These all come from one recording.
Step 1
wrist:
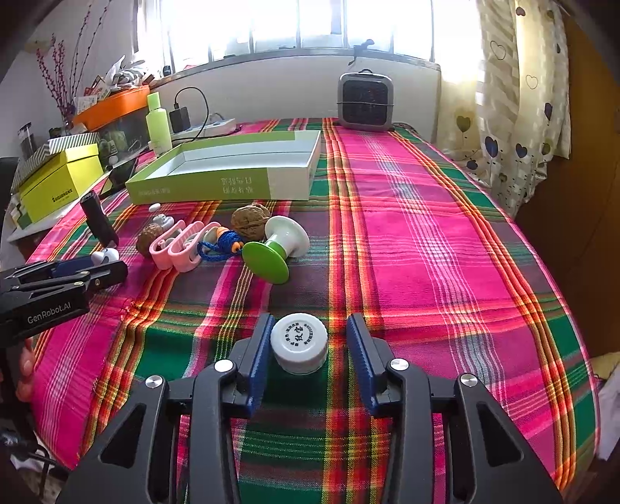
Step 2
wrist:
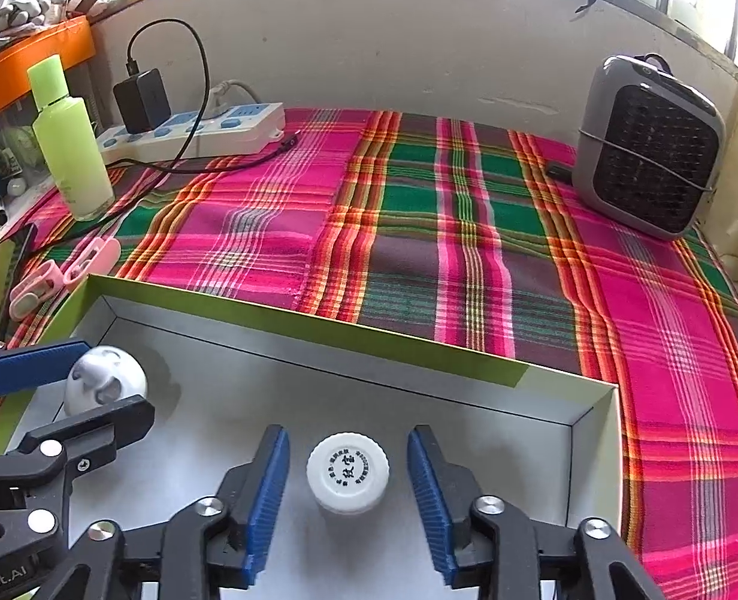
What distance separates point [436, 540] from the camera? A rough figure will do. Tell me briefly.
73 mm or so.
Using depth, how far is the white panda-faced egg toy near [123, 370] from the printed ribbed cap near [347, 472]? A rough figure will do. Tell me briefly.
I'd say 95 mm.
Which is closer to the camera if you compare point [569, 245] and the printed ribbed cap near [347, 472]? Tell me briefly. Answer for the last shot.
The printed ribbed cap near [347, 472], I think.
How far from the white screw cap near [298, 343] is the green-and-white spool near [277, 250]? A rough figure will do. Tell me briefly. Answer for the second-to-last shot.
I'd say 60 mm.
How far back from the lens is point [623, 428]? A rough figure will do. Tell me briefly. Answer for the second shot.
132 mm from the camera.
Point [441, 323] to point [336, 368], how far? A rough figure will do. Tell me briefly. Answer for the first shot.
68 mm or so.
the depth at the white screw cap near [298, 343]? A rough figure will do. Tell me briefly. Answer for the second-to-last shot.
The depth is 104 mm.
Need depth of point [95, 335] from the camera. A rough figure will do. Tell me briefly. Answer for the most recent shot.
About 156 mm from the camera.
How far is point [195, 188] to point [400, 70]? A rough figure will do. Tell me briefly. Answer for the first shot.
About 692 mm, straight-line.
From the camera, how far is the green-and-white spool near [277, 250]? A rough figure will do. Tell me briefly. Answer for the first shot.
I'd say 142 mm.
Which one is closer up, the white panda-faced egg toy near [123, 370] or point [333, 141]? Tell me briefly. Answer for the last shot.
The white panda-faced egg toy near [123, 370], I think.
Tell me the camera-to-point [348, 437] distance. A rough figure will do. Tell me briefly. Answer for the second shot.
115 mm or so.
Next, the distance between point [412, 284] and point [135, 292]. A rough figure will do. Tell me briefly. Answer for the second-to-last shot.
It comes to 205 mm.
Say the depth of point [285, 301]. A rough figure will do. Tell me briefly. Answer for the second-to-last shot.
Roughly 144 mm from the viewpoint.
